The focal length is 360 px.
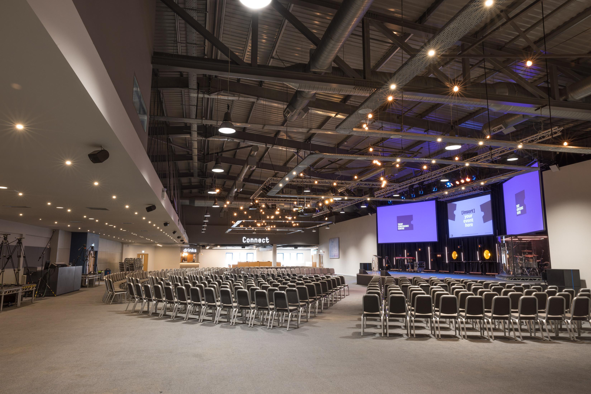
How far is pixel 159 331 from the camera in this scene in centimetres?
764

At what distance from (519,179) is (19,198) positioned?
17.7m

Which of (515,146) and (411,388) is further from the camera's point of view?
(515,146)

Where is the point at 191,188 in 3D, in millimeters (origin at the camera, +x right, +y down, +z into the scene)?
(-8553, -688, 29625)

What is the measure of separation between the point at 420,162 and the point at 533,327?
26.3 ft

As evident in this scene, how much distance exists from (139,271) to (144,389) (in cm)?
2043

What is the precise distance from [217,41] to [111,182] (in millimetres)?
3682

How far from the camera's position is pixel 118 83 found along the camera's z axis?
532 cm

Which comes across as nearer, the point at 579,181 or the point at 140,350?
the point at 140,350

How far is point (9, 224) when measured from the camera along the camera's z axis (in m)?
14.5

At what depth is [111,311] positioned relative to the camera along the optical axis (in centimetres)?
1067

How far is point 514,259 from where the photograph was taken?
17.2 m

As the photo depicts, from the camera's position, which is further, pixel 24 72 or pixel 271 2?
pixel 271 2

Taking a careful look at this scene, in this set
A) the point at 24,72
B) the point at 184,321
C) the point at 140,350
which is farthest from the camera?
the point at 184,321

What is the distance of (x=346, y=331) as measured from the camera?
7543mm

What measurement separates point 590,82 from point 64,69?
941cm

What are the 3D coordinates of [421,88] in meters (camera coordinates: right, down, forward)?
(2.63, -2.25, 7.48)

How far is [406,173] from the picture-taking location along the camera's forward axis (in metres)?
21.0

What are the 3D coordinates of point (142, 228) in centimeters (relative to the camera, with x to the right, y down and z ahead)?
(-782, 162, 1839)

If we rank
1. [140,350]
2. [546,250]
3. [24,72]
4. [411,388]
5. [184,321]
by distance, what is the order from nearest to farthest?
1. [24,72]
2. [411,388]
3. [140,350]
4. [184,321]
5. [546,250]

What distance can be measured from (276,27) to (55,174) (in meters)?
5.52

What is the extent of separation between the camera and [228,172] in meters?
23.8

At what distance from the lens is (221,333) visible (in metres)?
7.31
